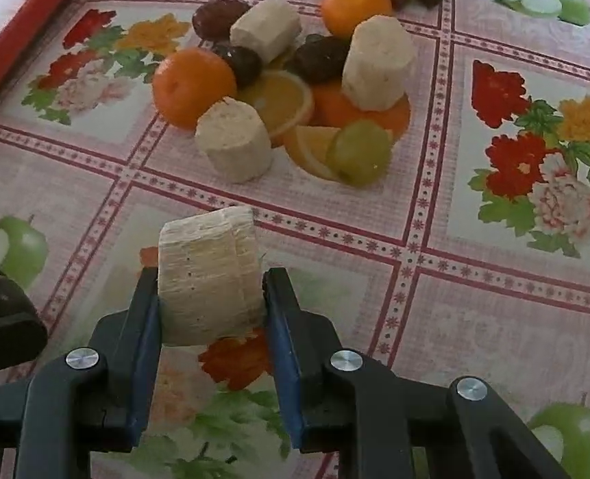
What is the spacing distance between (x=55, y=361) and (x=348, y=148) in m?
0.118

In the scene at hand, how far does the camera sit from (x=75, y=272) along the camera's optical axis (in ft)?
0.505

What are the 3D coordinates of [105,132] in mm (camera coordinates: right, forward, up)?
(-90, 181, 50)

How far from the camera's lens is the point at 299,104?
18.0 centimetres

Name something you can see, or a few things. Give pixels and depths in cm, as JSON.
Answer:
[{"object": "pale sugarcane chunk", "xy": [210, 273], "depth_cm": 10.5}]

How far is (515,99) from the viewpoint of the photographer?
0.568ft

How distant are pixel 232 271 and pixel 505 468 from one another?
3.09 inches

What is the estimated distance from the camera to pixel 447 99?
17.6cm

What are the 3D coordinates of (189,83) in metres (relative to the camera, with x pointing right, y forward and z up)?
(-0.041, 0.153, 0.061)

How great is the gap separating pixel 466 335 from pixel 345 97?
0.112 metres

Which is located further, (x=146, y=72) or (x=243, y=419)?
(x=146, y=72)

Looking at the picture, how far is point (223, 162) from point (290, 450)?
4.15 inches

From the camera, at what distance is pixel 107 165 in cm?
17.3

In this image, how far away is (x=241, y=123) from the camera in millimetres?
150

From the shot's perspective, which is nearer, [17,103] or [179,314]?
[179,314]

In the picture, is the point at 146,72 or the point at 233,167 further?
the point at 146,72

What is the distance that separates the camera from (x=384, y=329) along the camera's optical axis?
5.54 inches

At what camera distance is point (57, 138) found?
0.182 m
